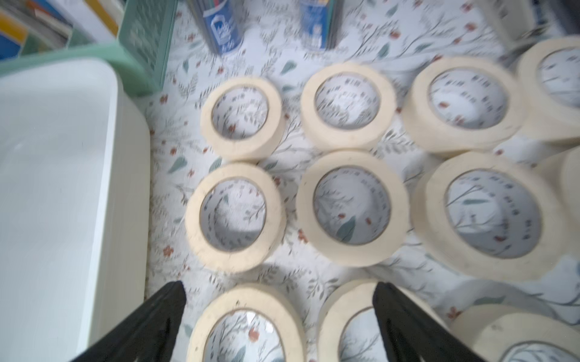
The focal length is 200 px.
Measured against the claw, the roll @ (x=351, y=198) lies right.
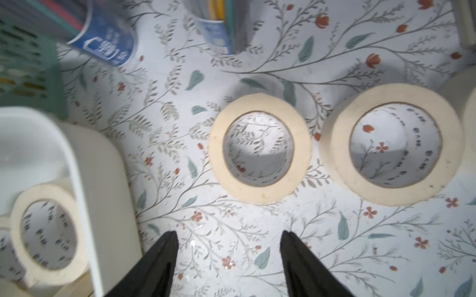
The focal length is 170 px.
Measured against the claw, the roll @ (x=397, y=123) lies right.
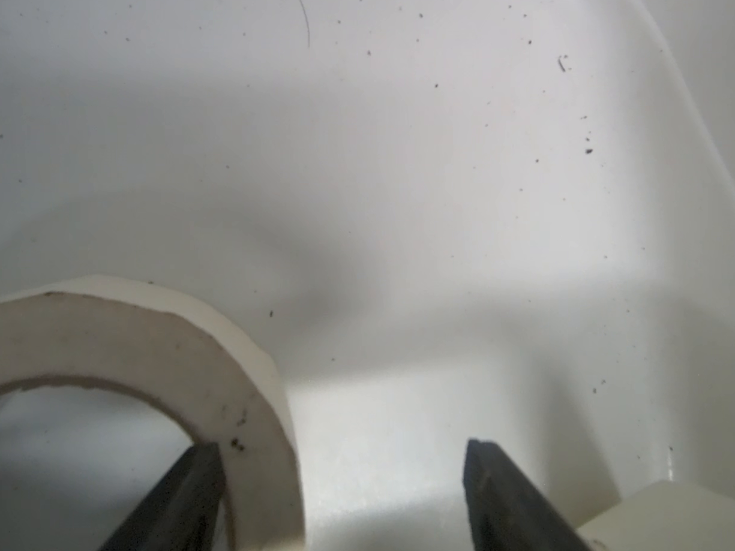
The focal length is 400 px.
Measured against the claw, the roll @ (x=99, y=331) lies left.
